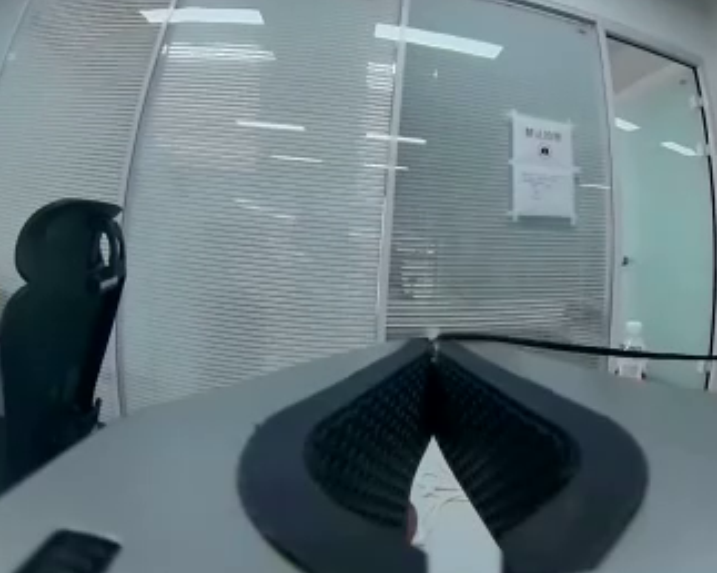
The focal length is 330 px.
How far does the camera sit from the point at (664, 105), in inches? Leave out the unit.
49.1
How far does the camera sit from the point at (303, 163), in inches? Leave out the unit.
48.6
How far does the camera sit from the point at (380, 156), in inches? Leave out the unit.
48.3
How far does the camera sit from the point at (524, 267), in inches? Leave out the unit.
51.4
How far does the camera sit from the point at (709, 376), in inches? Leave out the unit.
57.1
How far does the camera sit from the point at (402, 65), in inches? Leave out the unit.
46.0
